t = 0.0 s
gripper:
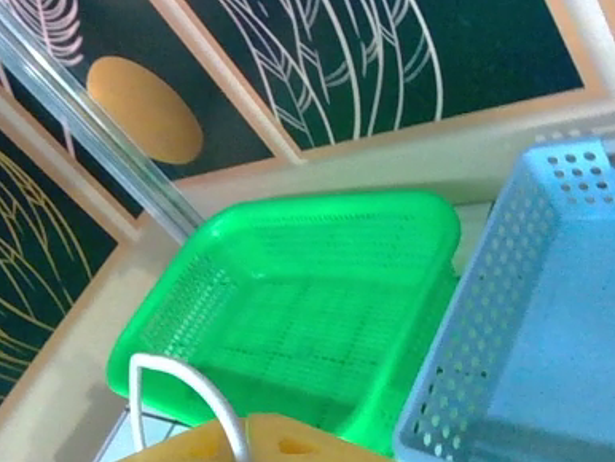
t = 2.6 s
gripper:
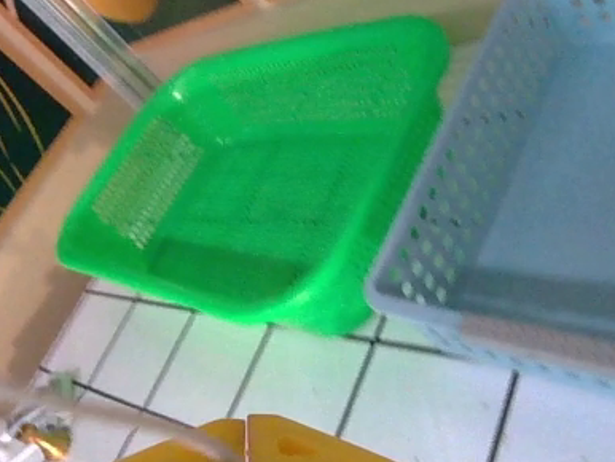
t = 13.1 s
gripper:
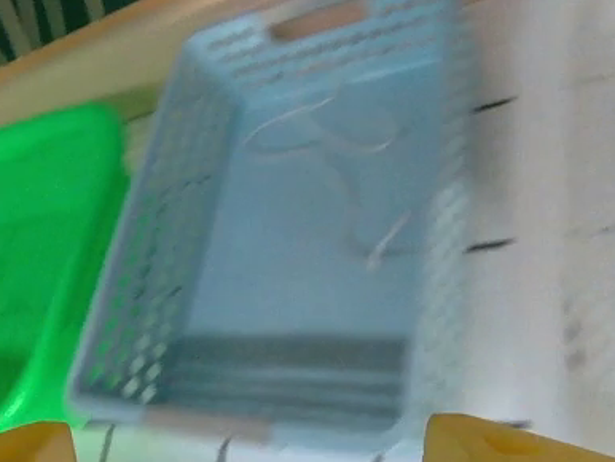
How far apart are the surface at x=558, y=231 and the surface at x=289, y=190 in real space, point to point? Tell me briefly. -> Around 0.240 m.
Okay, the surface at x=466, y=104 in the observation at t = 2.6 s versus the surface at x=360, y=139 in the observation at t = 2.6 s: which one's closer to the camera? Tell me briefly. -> Should be the surface at x=466, y=104 in the observation at t = 2.6 s.
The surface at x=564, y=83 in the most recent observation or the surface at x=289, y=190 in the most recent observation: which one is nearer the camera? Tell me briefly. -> It looks like the surface at x=564, y=83 in the most recent observation is nearer.
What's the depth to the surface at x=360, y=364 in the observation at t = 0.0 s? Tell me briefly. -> It's roughly 0.606 m from the lens.
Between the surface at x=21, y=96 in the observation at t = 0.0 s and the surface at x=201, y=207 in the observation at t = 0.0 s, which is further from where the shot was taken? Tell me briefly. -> Probably the surface at x=201, y=207 in the observation at t = 0.0 s.
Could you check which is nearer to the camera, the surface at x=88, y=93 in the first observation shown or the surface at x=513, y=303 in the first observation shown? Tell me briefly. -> The surface at x=513, y=303 in the first observation shown, I think.
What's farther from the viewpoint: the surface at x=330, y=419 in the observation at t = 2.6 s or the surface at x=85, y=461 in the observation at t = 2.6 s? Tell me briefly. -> The surface at x=85, y=461 in the observation at t = 2.6 s is further away.
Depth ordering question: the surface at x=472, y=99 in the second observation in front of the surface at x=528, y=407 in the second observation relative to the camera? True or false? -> false
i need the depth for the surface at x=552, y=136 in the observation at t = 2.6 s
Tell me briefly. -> It's 0.459 m away.
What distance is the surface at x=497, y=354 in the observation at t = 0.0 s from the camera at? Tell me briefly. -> 0.516 m or so.
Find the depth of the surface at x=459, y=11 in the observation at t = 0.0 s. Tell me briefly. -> Approximately 0.515 m.
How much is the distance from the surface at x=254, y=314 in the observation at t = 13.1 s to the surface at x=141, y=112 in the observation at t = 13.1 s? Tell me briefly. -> Estimated: 0.281 m.
